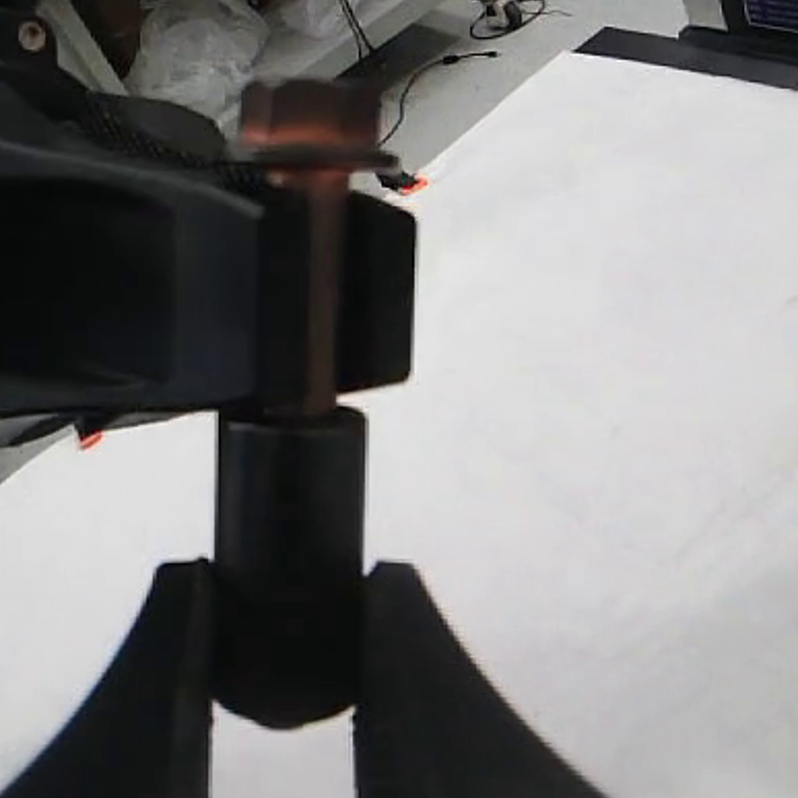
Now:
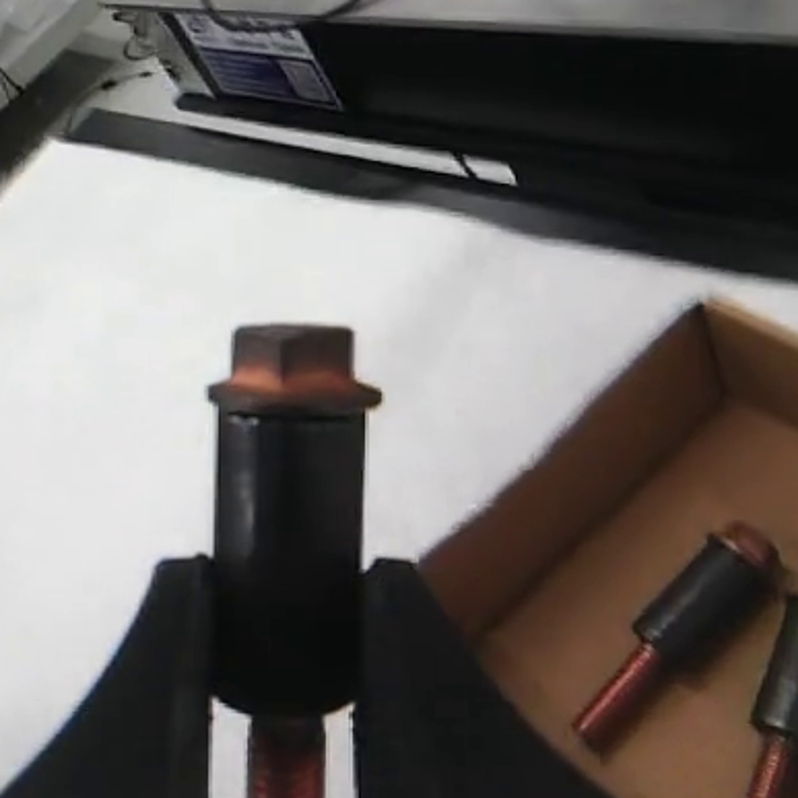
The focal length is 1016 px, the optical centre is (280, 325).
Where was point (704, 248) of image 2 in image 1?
out of view
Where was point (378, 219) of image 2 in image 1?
out of view
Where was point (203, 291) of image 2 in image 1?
[769, 181]
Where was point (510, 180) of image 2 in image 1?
out of view
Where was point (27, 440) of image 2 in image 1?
[582, 283]
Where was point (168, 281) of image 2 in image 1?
[725, 170]
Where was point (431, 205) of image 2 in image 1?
out of view
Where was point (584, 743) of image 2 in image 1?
out of view
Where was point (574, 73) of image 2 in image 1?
out of view
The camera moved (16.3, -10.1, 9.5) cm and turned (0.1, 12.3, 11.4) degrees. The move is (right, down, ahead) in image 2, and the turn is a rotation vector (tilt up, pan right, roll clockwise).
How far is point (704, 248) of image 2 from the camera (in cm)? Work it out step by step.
In image 1: out of view, so can't triangulate
Estimated depth ~ 37.9 cm
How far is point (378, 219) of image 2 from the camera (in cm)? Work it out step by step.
In image 1: out of view, so can't triangulate
Estimated depth ~ 48.5 cm
